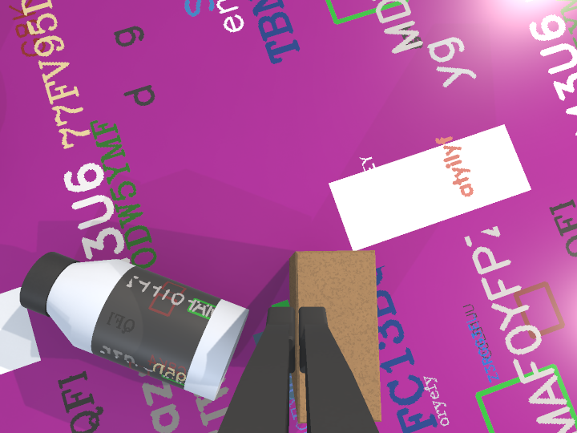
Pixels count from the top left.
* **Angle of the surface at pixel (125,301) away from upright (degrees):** 68 degrees
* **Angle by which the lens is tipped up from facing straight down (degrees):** 7 degrees
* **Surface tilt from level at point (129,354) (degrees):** 35 degrees
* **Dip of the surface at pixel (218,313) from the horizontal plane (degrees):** 51 degrees
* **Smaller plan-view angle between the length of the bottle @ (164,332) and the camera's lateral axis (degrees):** 21 degrees
